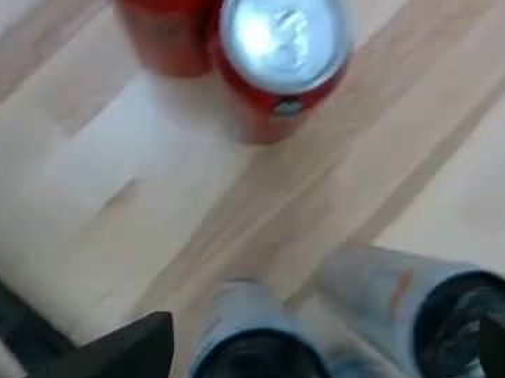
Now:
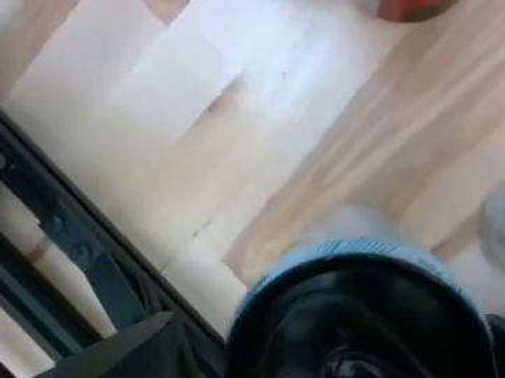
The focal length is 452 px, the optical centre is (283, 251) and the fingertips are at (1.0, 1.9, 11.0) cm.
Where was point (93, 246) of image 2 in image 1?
[9, 315]
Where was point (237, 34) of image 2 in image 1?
[131, 146]
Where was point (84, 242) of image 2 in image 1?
[0, 313]
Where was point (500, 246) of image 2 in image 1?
[331, 298]
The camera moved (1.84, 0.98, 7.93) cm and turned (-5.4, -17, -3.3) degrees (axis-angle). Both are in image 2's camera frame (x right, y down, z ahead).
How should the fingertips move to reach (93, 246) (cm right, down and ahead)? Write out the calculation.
In image 1: (9, 315)
Lens distortion: small
With the camera's turn undone = (9, 315) rotated by (5.4, 17, 3.3) degrees = (168, 256)
Parallax in x = 168 - 93 = 75 px
Pixels from centre = 168 - 283 = -115 px
Depth = (focal length * move right - pixels from centre * move ahead) / parallax = (452 * 1.84 - (-115) * 7.93) / 75 = (831.68 - (-911.95)) / 75 = 1743.63 / 75 = 23.2 cm
Right of the camera = (x - centre x) * depth / focal length = (93 - 283) * 23.2 / 452 = -9.8 cm
Down from the camera = (y - centre y) * depth / focal length = (246 - 251) * 23.2 / 452 = -0.3 cm
From the fingertips = (right, down, depth) - fingertips = (-9.8, -0.3, 23.2) - (1.0, 1.9, 11.0) = (-10.8, -2.2, 12.2) cm
Between the fingers? no
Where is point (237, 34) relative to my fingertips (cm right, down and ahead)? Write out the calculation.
In image 1: (131, 146)
Lens distortion: small
With the camera's turn undone = (131, 146) rotated by (5.4, 17, 3.3) degrees = (276, 102)
Parallax in y = 102 - 34 = 68 px
Pixels from centre = 102 - 251 = -149 px
Depth = (focal length * move down - pixels from centre * move ahead) / parallax = (452 * 0.98 - (-149) * 7.93) / 68 = (442.96 - (-1181.57)) / 68 = 1624.53 / 68 = 23.9 cm
Right of the camera ~ -2.5 cm
Down from the camera ~ -11.6 cm
From the fingertips = (right, down, depth) - fingertips = (-2.5, -11.6, 23.9) - (1.0, 1.9, 11.0) = (-3.5, -13.5, 12.9) cm
Between the fingers? no
